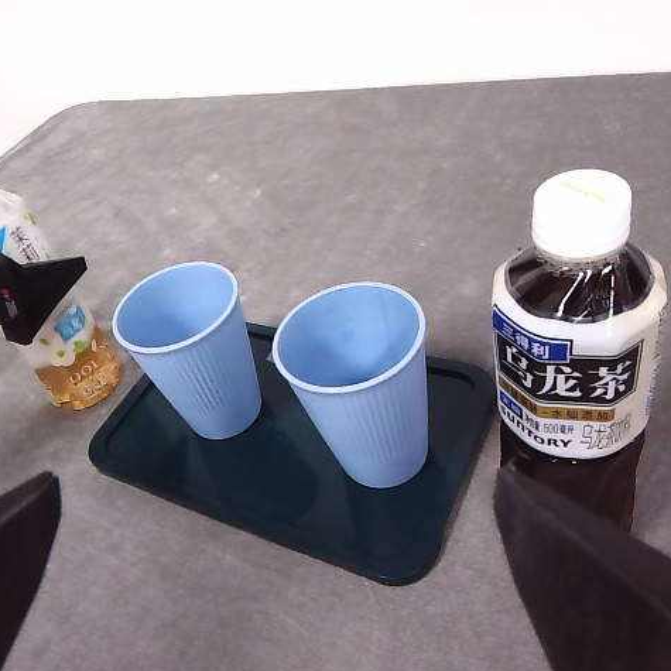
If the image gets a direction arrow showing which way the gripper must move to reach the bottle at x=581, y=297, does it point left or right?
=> Right.
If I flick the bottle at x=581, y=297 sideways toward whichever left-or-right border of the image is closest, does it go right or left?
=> Right.
